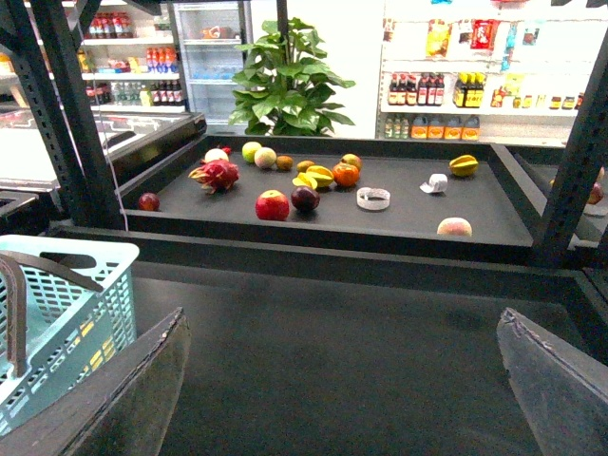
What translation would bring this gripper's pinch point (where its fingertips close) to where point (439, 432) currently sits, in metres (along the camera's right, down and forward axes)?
(0.183, 0.261, 0.431)

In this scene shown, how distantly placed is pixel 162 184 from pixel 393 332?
2.961ft

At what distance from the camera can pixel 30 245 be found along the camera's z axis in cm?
63.0

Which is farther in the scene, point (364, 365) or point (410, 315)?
point (410, 315)

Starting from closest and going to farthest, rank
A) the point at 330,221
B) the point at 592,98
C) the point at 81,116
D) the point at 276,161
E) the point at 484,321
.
the point at 592,98
the point at 484,321
the point at 81,116
the point at 330,221
the point at 276,161

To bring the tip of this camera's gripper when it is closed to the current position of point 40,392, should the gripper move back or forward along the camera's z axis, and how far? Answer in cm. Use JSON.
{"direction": "forward", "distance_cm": 33.6}

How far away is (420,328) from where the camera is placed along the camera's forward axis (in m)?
0.699

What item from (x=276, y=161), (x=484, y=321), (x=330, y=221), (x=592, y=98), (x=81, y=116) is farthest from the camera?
(x=276, y=161)

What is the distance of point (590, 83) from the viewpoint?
60.2cm

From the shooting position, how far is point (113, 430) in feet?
0.220

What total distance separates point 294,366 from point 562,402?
0.589 metres

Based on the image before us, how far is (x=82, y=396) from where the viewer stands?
0.069 m

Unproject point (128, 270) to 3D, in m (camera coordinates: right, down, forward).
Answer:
(-0.272, 0.058, 0.583)

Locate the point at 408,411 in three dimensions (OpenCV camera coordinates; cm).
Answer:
(15.4, 26.7, 56.0)

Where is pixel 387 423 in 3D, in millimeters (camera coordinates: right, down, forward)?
(120, 276, 545)

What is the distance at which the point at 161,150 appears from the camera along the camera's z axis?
138.8cm

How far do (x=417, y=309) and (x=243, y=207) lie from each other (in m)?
0.587

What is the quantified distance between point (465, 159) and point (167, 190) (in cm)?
101.3

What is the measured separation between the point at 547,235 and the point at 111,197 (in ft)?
3.275

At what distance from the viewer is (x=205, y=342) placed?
67.9 centimetres

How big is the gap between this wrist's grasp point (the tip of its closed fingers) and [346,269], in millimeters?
708

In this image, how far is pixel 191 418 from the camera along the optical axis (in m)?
0.555

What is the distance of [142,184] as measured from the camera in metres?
1.146

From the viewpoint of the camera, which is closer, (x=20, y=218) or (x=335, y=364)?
(x=335, y=364)

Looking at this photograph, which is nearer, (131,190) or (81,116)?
(81,116)

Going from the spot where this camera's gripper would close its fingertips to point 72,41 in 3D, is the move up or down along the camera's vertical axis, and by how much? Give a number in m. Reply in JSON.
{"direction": "up", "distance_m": 0.439}

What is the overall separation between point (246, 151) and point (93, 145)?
584mm
